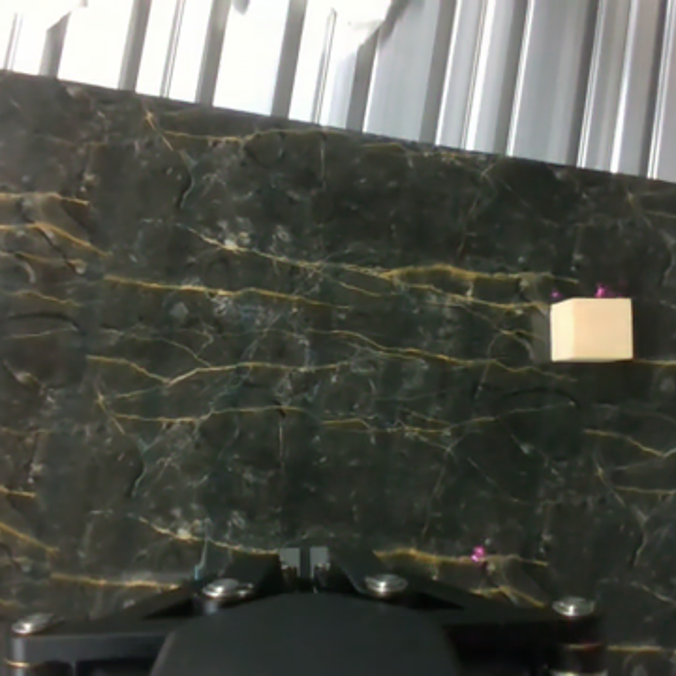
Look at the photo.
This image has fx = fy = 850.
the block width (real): 3.9 cm.
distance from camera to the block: 42.1 cm.
